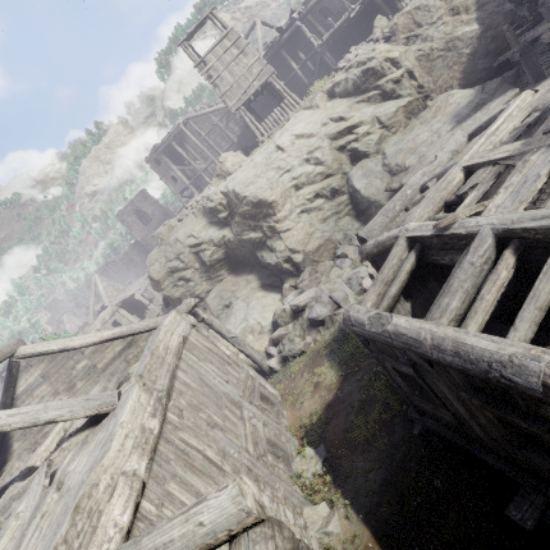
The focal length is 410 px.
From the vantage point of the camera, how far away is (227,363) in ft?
42.8

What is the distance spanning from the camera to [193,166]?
46.7 m

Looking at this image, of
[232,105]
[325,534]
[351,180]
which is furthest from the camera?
[232,105]

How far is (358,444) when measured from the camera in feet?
34.0

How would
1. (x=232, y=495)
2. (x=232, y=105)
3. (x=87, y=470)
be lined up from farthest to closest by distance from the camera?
(x=232, y=105), (x=87, y=470), (x=232, y=495)

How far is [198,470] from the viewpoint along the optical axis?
308 inches

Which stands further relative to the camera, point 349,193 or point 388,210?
point 349,193

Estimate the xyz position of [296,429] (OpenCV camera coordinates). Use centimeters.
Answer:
(60, 457, 1260)

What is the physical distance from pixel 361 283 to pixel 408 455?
6.74 m

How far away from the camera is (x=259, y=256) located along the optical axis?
2023cm

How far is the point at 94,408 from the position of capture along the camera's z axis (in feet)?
27.2

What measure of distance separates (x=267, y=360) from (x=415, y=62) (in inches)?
631

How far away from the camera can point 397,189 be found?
16427 millimetres

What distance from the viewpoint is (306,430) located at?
40.5 ft

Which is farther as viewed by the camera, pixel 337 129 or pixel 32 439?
pixel 337 129

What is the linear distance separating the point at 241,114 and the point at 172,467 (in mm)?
23711

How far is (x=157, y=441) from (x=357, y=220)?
13651 millimetres

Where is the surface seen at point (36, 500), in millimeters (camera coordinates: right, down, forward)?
(-4029, 3777, 6975)

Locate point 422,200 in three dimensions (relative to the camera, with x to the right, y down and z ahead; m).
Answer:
(3.28, -1.70, 9.20)

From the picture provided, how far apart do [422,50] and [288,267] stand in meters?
12.7

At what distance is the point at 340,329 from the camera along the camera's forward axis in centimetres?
1460

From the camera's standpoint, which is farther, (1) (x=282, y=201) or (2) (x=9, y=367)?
(1) (x=282, y=201)

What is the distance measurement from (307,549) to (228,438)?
5.42 metres
